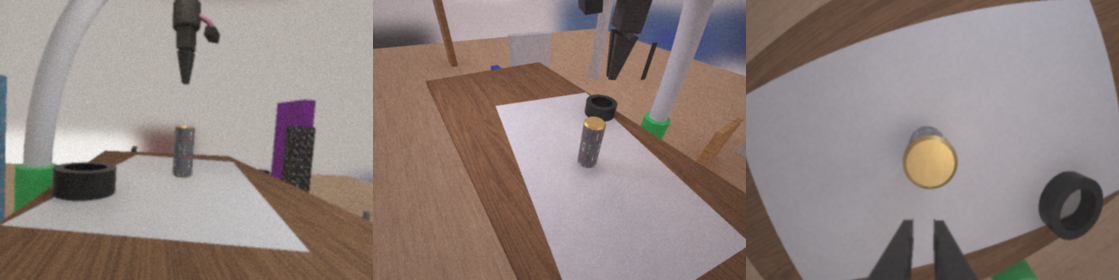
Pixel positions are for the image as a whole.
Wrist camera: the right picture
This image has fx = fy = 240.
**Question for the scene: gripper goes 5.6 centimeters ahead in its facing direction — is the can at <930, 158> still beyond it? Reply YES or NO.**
YES

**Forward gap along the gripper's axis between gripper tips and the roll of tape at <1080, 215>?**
About 22.4 centimeters, forward only.

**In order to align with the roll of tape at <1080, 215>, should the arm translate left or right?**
Should be right.

